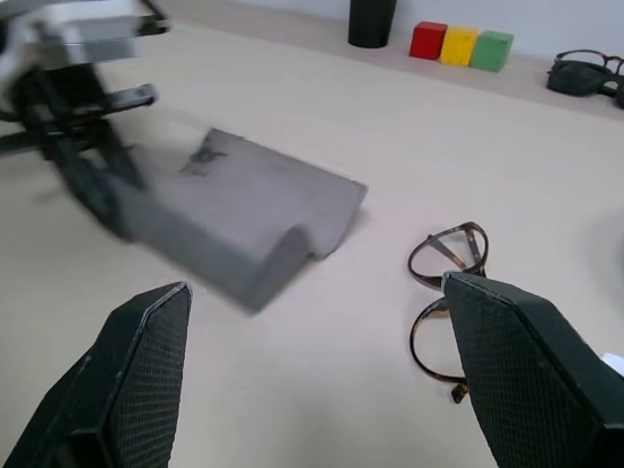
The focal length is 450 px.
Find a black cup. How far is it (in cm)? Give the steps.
Pixel: (372, 16)
Edge pixels: (350, 24), (392, 24)
Apparent size = 392 - 350 = 42 px
True size: about 6.2 cm
Distance from the camera = focal length * true size / apparent size = 450 * 6.2 / 42 = 66.4 cm
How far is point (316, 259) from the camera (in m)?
0.284
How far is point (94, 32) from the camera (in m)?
0.210
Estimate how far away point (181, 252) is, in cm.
27.8
